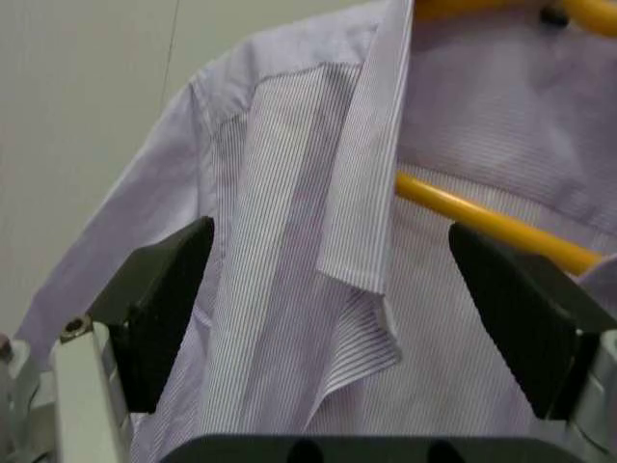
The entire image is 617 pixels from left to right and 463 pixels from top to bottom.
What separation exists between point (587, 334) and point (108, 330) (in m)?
0.113

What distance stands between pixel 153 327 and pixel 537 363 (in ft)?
0.343

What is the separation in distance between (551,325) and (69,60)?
0.494 meters

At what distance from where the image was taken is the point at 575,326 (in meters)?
0.074

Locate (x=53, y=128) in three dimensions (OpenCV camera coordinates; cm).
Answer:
(-30.6, -9.5, 37.5)

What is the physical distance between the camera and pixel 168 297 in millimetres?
91

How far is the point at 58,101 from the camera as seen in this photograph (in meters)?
0.375

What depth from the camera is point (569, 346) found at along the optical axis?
0.075m

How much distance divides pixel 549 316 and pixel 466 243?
0.039 m

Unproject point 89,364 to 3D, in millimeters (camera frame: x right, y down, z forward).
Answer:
(-46, 21, 65)

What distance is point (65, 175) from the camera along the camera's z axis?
382 mm

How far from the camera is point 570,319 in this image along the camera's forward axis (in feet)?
0.248

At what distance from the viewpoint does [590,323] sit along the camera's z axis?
75 millimetres

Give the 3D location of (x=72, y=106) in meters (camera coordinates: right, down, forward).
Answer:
(-0.288, -0.117, 0.381)

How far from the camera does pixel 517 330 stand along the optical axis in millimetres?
92

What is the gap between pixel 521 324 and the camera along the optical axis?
91 millimetres
